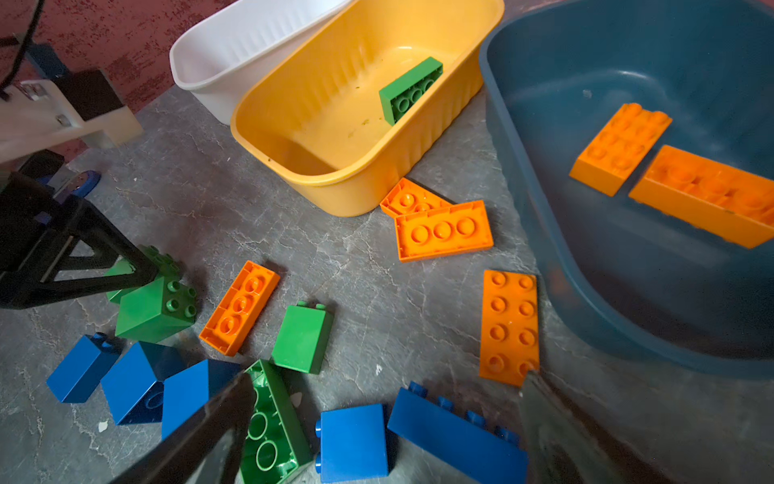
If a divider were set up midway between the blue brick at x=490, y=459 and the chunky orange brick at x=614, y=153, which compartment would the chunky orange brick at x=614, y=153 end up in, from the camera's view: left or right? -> Right
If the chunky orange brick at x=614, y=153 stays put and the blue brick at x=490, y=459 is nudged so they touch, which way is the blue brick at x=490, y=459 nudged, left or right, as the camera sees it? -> Right
